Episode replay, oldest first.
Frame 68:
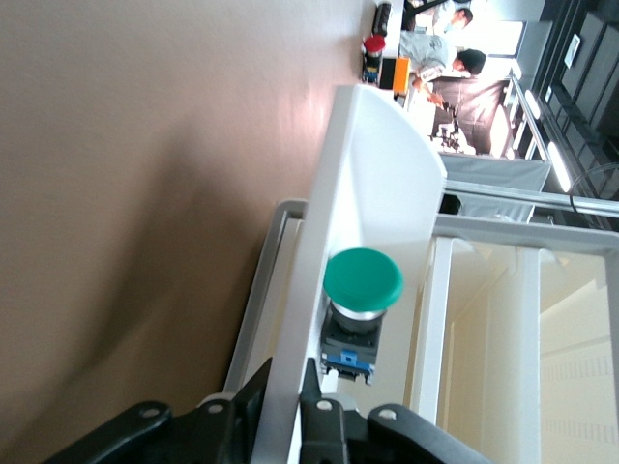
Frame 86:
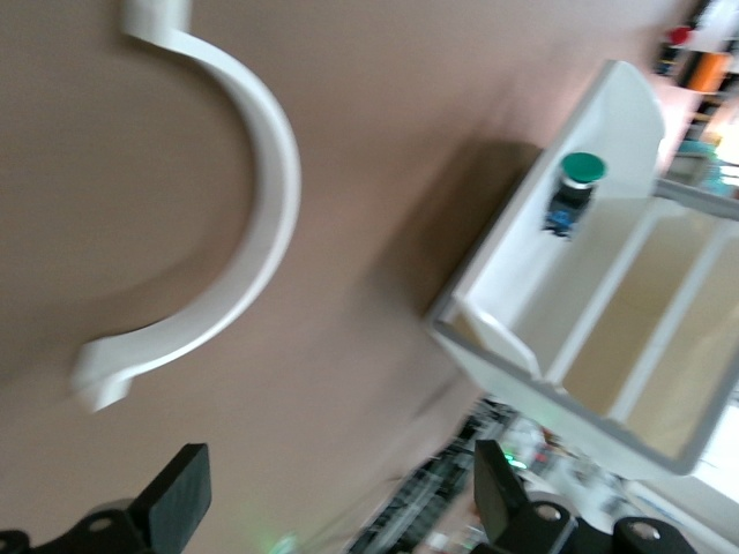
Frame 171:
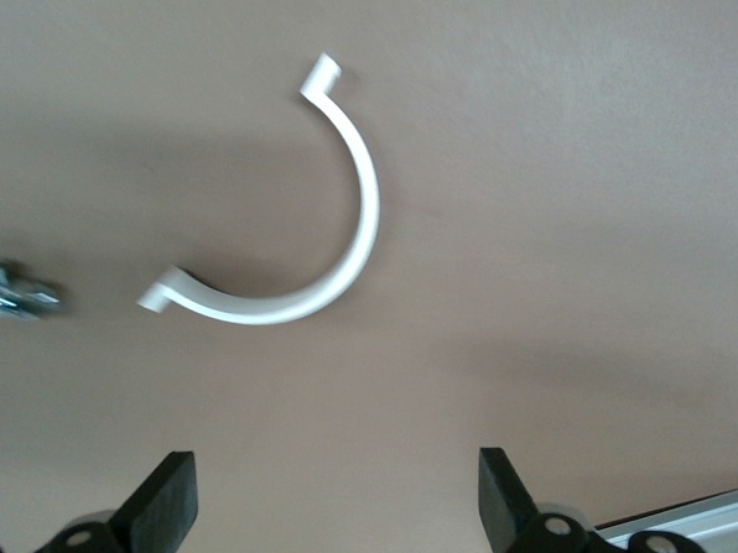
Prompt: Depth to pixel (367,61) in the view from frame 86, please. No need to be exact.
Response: 27 cm

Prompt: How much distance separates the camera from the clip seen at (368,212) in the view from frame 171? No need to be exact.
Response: 30 cm

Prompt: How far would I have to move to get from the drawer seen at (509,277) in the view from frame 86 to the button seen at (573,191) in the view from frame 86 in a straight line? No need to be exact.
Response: 11 cm

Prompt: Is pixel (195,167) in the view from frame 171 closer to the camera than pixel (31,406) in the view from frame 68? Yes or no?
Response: No

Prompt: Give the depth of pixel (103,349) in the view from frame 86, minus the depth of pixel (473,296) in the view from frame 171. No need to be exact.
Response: -12 cm

